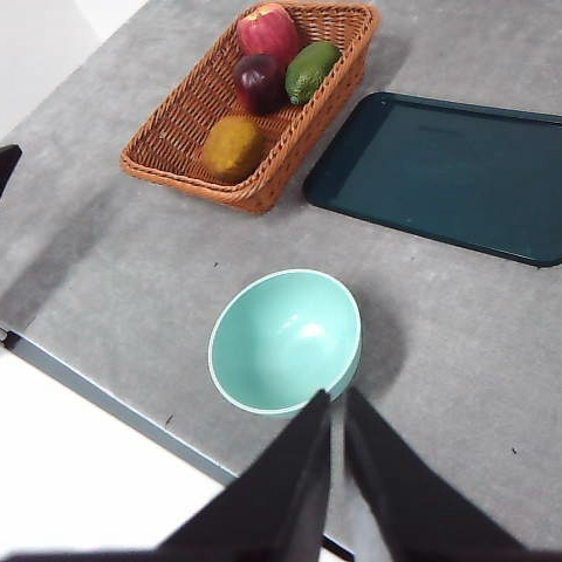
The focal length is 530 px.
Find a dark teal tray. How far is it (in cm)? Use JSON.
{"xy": [501, 182], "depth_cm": 47.7}
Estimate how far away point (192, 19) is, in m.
0.819
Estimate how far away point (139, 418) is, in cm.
45.7
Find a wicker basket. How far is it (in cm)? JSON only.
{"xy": [159, 155], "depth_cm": 59.0}
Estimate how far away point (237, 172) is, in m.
0.542
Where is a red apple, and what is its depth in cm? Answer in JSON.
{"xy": [267, 32], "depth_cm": 59.5}
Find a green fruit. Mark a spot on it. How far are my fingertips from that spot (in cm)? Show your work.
Where the fingertips would meet: pixel (339, 406), depth ≈ 12.3 cm
Green fruit: pixel (316, 59), depth ≈ 56.3 cm
Forward = object depth − fingertip depth = 56.3 − 12.3 = 44.0 cm
Right of the fingertips ≈ -2.0 cm
Down from the fingertips ≈ -26.4 cm
Total distance = √(forward² + right² + down²) = √(44.0² + (-2.0)² + (-26.4)²) = 51.4 cm
